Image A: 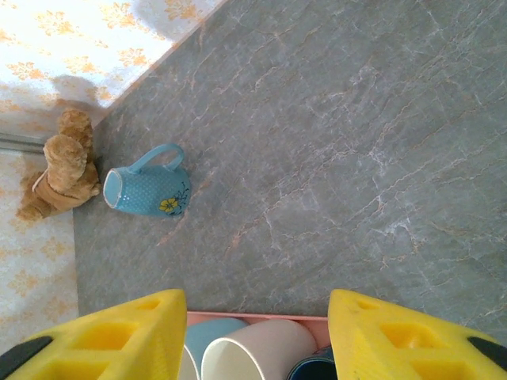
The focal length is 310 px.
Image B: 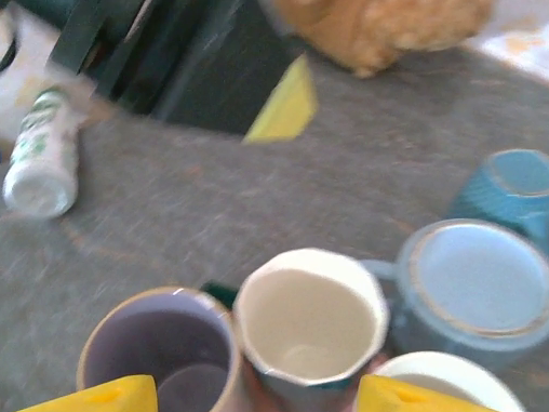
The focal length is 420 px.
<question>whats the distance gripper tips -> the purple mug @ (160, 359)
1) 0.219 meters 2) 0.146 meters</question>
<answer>1</answer>
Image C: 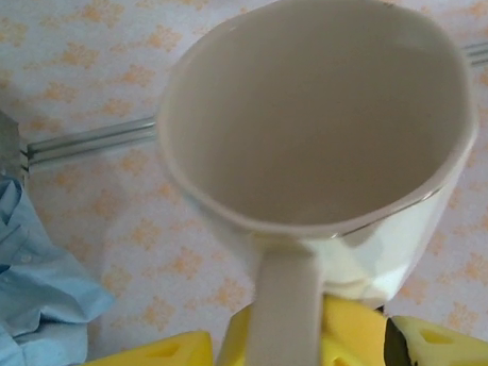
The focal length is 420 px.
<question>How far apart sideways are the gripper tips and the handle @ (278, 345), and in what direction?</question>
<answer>Left: 0.004 meters.</answer>
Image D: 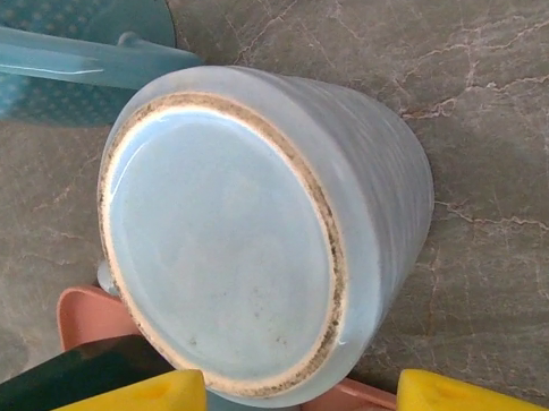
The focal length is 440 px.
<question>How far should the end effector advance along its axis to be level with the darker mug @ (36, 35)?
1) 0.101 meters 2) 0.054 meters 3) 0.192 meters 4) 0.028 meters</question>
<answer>1</answer>
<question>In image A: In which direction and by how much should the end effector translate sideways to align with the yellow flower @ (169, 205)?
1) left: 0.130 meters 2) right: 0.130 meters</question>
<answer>1</answer>
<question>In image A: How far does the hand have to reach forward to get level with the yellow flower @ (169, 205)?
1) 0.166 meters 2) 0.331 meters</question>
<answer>2</answer>
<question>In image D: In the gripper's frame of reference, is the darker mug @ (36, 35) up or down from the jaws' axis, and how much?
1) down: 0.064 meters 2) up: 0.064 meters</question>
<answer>2</answer>
